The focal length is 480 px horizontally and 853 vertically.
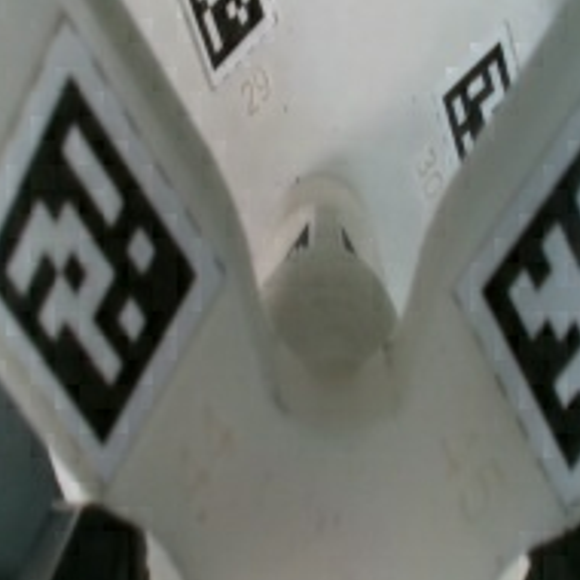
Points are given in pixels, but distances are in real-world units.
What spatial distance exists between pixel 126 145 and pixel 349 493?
0.036 m

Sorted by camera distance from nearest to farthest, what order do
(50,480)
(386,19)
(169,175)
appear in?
(169,175) → (386,19) → (50,480)

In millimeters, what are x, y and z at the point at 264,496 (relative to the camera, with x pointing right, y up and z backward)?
(-3, -15, -62)

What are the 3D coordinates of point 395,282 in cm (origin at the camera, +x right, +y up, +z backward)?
(3.8, 0.2, -17.1)

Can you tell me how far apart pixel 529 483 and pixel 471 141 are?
0.375ft

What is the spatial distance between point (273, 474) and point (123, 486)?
19 millimetres

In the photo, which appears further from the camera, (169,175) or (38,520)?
(38,520)

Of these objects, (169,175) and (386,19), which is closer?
(169,175)

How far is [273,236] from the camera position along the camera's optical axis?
16.1cm

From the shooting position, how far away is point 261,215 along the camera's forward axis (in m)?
0.170

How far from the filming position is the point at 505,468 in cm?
6.0

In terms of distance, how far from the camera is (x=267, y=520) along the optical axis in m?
0.063

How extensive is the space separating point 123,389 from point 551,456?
0.173ft

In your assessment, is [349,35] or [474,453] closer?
[474,453]

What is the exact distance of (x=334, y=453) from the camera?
61mm

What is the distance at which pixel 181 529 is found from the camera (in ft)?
0.209

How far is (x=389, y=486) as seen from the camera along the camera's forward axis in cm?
6.1

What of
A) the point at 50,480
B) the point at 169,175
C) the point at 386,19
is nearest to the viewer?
the point at 169,175

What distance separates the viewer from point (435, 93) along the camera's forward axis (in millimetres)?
159

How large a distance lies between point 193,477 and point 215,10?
117 millimetres

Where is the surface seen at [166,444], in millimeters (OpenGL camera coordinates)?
(-15, -11, -61)

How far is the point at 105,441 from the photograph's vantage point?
6.1cm

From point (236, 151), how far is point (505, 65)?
9.1 cm
